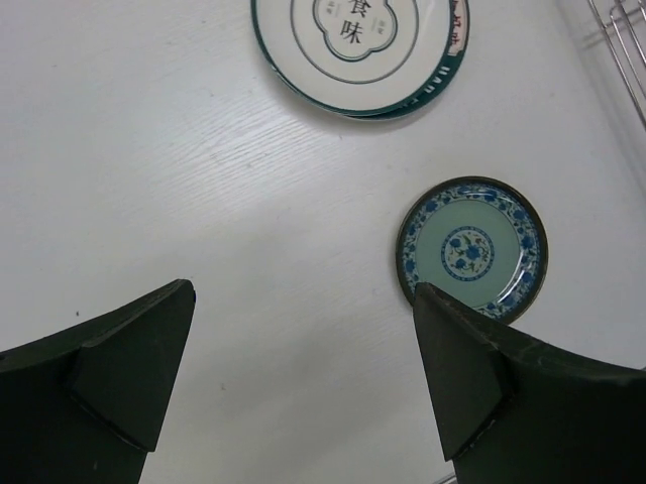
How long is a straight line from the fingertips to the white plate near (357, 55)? approx 28.4 cm
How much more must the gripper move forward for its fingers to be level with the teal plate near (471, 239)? Around 16.9 cm forward.
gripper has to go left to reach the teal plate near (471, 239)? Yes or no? no
